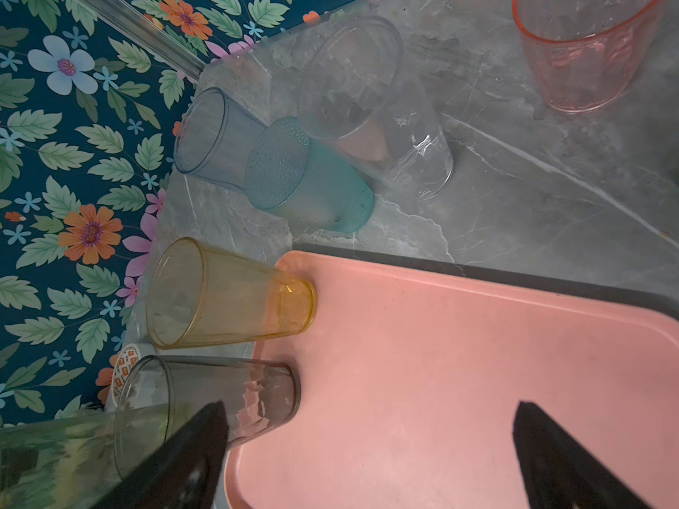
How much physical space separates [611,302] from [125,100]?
32.33 inches

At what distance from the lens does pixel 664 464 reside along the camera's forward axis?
0.562 feet

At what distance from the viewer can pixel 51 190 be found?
59.1cm

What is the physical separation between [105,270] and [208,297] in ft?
1.81

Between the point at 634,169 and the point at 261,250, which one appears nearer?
the point at 634,169

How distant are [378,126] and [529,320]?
173 mm

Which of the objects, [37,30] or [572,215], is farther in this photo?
[37,30]

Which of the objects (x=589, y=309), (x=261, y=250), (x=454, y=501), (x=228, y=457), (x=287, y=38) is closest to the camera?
(x=589, y=309)

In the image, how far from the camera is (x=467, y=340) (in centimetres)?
25.2

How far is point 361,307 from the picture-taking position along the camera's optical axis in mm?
319

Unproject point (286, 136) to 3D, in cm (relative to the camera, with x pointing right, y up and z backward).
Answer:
(-4.3, 9.3, -26.4)

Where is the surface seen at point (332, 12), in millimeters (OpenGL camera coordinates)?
(-10, 354, -476)

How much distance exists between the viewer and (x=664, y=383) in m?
0.18

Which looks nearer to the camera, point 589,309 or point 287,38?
point 589,309

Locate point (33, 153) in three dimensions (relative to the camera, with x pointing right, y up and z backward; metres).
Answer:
(-0.511, 0.161, -0.568)

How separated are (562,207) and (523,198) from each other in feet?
0.09

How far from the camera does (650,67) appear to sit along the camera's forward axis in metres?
0.21

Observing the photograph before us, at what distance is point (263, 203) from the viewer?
0.869 feet

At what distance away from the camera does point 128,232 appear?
683 millimetres

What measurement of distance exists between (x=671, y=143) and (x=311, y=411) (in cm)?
36.6

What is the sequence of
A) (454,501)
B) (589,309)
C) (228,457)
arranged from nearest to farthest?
(589,309) < (454,501) < (228,457)

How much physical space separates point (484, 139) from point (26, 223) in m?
0.72

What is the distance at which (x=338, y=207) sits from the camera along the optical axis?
0.29 m
